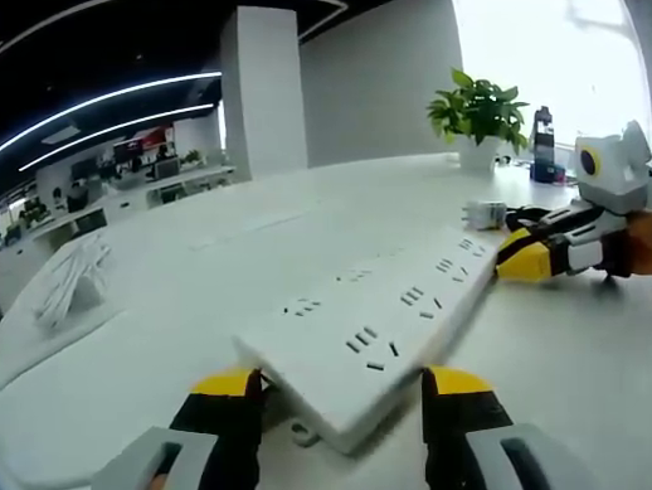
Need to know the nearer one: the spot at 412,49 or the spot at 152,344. The spot at 152,344 is nearer.
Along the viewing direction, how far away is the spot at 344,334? It's 11.2 cm away.
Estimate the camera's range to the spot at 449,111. Roughly 79.5 cm.
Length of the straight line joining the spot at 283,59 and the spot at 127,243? It comes to 271.3 cm.
